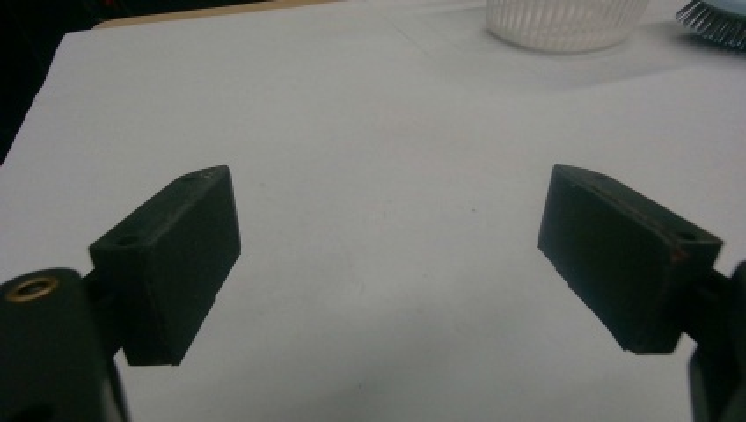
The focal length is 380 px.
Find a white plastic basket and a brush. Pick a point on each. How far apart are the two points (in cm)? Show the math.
White plastic basket: pixel (549, 25), depth: about 28.7 cm
Brush: pixel (713, 21), depth: about 30.1 cm
Gap across the image: about 13.5 cm
Depth gap = 30.1 - 28.7 = 1.4 cm
Distance = sqrt(gap across the image^2 + depth gap^2) = sqrt(13.5^2 + 1.4^2) = 13.6 cm
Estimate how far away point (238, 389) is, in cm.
12.0
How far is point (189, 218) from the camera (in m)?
0.076
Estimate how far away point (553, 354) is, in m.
0.130
